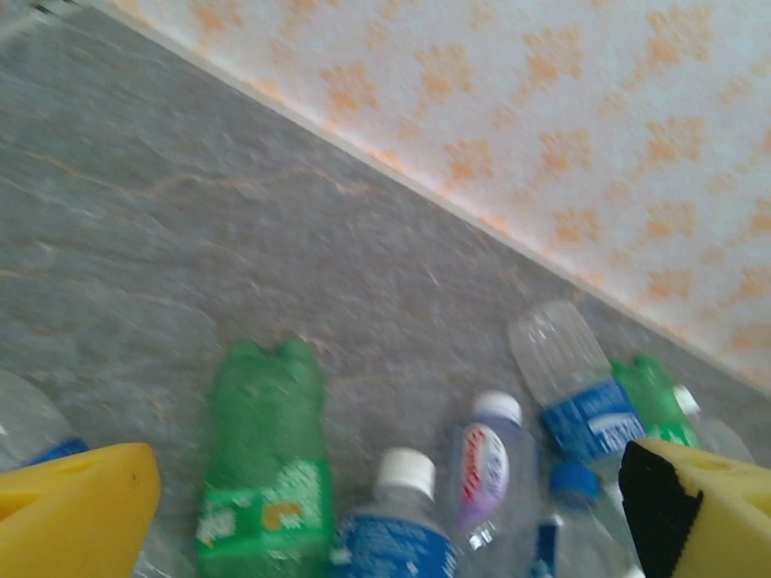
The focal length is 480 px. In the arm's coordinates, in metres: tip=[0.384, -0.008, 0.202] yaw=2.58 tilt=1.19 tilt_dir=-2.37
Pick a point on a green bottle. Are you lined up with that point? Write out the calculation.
Green bottle: at (266, 524)
Going straight down, the gripper lands at: (214, 567)
Offset right in the image ≈ 0.013 m
Offset up in the image ≈ 0.014 m
Image right, in the arm's axes = (cos(yaw), sin(yaw)) = (cos(2.58), sin(2.58)) = (-0.846, 0.533)
Image up, in the arm's axes = (-sin(yaw), cos(yaw)) = (-0.533, -0.846)
Move = offset right · image right + offset up · image up = 0.013 · (-0.846, 0.533) + 0.014 · (-0.533, -0.846) = (-0.018, -0.005) m
Goal = tip + move = (0.384, -0.008) + (-0.018, -0.005) = (0.366, -0.013) m
Length of the move = √((-0.018)² + (-0.005)²) = 0.019 m
Lined up (within 0.02 m)? 0.019 < 0.02, so yes
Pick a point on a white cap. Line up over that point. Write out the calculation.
White cap: at (405, 466)
Going straight down, the gripper lands at: (214, 567)
Offset right in the image ≈ 0.091 m
Offset up in the image ≈ 0.055 m
Image right, in the arm's axes = (cos(yaw), sin(yaw)) = (cos(2.58), sin(2.58)) = (-0.846, 0.533)
Image up, in the arm's axes = (-sin(yaw), cos(yaw)) = (-0.533, -0.846)
Move = offset right · image right + offset up · image up = 0.091 · (-0.846, 0.533) + 0.055 · (-0.533, -0.846) = (-0.106, 0.002) m
Goal = tip + move = (0.384, -0.008) + (-0.106, 0.002) = (0.278, -0.006) m
Length of the move = √((-0.106)² + 0.002²) = 0.106 m
Lined up before the move (within 0.02 m)? 0.106 ≥ 0.02, so no
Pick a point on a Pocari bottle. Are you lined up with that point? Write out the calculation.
Pocari bottle: at (392, 538)
Going straight down, the gripper lands at: (214, 567)
Offset right in the image ≈ 0.074 m
Offset up in the image ≈ 0.014 m
Image right, in the arm's axes = (cos(yaw), sin(yaw)) = (cos(2.58), sin(2.58)) = (-0.846, 0.533)
Image up, in the arm's axes = (-sin(yaw), cos(yaw)) = (-0.533, -0.846)
Move = offset right · image right + offset up · image up = 0.074 · (-0.846, 0.533) + 0.014 · (-0.533, -0.846) = (-0.070, 0.028) m
Goal = tip + move = (0.384, -0.008) + (-0.070, 0.028) = (0.314, 0.020) m
Length of the move = √((-0.070)² + 0.028²) = 0.075 m
Lined up (within 0.02 m)? 0.075 ≥ 0.02, so no
